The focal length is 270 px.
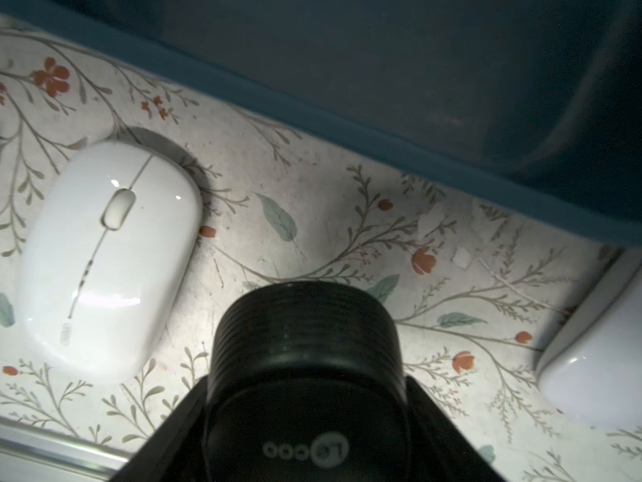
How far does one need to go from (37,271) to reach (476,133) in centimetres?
18.7

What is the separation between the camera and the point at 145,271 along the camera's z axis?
10.5 centimetres

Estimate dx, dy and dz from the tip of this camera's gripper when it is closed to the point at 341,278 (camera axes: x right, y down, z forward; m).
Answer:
(0.013, -0.032, 0.039)

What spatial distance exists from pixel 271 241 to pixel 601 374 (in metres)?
0.158

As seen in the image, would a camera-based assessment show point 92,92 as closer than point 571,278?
Yes

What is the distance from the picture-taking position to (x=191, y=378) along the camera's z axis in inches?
5.66

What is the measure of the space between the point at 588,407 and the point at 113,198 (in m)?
0.231

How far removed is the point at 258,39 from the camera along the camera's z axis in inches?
4.36

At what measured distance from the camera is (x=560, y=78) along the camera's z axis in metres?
0.114

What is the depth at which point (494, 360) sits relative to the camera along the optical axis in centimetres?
14.6

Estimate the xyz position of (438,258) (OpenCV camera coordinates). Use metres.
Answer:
(0.057, 0.008, 0.134)

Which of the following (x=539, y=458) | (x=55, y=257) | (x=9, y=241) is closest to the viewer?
(x=55, y=257)

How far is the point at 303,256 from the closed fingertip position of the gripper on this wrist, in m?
0.056

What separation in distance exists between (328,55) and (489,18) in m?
0.066

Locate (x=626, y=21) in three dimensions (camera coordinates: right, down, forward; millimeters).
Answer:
(120, -80, 109)

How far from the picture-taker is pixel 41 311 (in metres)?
0.103

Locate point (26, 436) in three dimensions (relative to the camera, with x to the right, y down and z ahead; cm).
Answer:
(-17.1, 10.6, 15.2)

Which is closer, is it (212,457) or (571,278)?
(212,457)

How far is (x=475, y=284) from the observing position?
0.137 meters

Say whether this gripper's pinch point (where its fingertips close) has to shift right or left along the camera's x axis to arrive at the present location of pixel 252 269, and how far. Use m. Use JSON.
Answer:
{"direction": "left", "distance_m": 0.031}

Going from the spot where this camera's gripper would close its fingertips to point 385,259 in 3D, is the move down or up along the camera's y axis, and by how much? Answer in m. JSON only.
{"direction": "up", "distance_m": 0.041}

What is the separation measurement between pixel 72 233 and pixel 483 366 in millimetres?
199

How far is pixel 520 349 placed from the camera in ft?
0.476

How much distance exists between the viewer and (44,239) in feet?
0.332

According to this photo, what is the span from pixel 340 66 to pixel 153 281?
11.3 cm

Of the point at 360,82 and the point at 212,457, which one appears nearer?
the point at 212,457

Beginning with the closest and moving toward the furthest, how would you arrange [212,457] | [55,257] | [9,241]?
[212,457]
[55,257]
[9,241]
